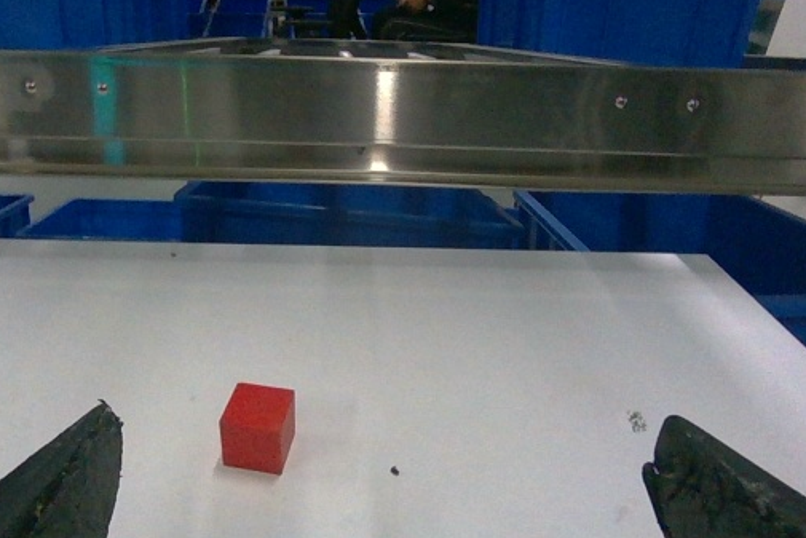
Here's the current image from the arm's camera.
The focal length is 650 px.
(1) If the hand keeps moving straight where it points, how far until the fingertips are level with the magnetic block seen at (259,423)? (Unit: centimetres)
Solution: roughly 18.9 cm
(2) Checking alignment with the magnetic block seen at (259,423): does the arm go left or right?
Solution: left
